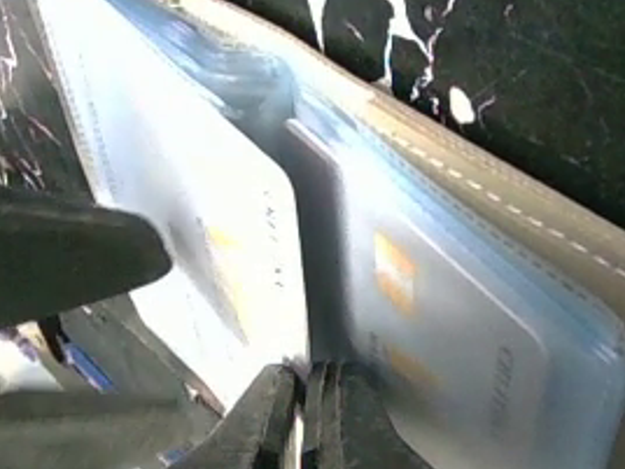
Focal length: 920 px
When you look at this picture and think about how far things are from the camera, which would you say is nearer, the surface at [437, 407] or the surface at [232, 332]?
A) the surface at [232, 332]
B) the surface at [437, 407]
B) the surface at [437, 407]
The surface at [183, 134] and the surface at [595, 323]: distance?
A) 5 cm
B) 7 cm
B) 7 cm
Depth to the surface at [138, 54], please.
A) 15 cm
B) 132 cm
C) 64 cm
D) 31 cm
A) 15 cm
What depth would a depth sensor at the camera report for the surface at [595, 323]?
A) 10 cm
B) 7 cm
A) 10 cm
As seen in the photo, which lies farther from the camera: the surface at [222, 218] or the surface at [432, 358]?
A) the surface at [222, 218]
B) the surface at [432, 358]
A) the surface at [222, 218]
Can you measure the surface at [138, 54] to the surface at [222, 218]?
3 cm.
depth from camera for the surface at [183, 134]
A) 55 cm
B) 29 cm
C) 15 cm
C) 15 cm
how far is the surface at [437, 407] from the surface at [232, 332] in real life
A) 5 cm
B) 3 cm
A) 5 cm
